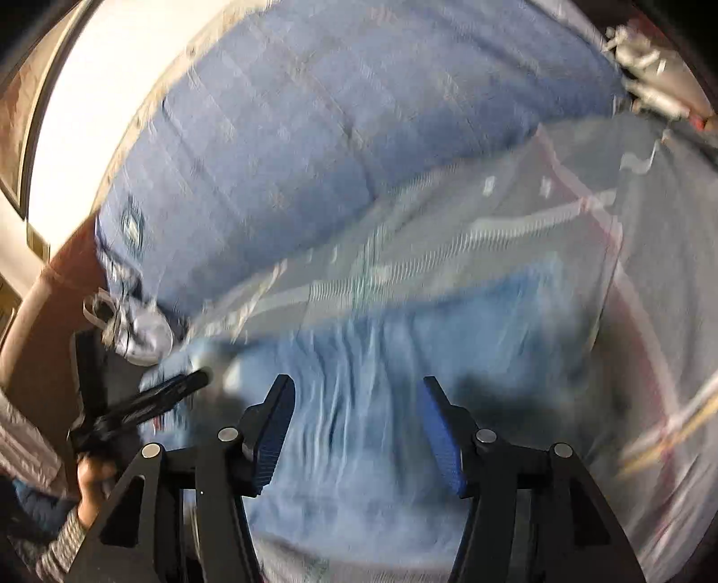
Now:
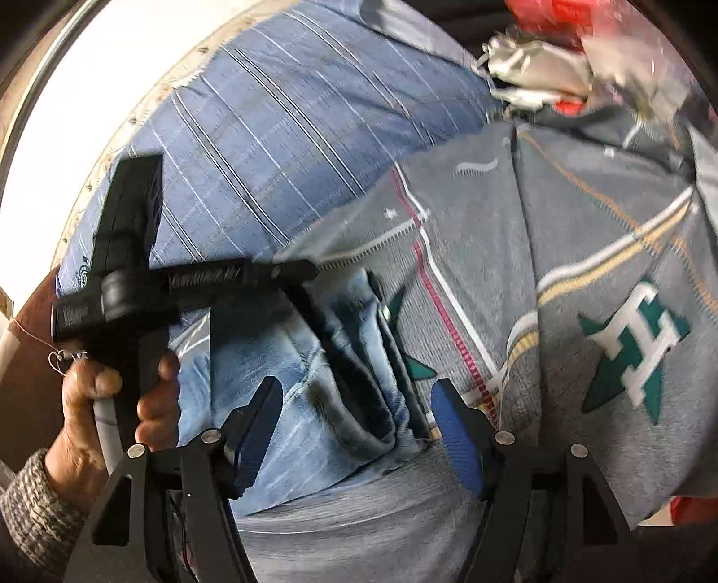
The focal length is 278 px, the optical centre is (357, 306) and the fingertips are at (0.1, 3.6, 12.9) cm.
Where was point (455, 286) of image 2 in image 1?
[641, 304]
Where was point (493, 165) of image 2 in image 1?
[647, 167]
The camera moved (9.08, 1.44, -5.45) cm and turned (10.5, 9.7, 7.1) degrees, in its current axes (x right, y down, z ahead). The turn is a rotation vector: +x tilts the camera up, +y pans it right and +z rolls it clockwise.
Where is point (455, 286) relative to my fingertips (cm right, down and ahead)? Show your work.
Match in image 1: (641, 304)
Lens distortion: too large to triangulate
Estimated depth: about 18.6 cm
Right of the camera: about 6.9 cm
Down from the camera: about -1.4 cm
Offset = (right, down, depth) - fingertips = (6.9, -1.4, 18.6) - (0.1, 3.6, 12.9) = (6.8, -5.0, 5.7) cm
Is that point where the fingertips would close? no
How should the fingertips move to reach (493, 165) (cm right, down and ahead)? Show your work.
Match in image 1: (647, 167)
Lens distortion: too large to triangulate
Estimated depth: about 24.4 cm
Right of the camera: about 14.6 cm
Down from the camera: about -15.1 cm
Offset = (right, down, depth) - fingertips = (14.6, -15.1, 24.4) - (0.1, 3.6, 12.9) = (14.5, -18.7, 11.5) cm
Is that point where the fingertips would close? no
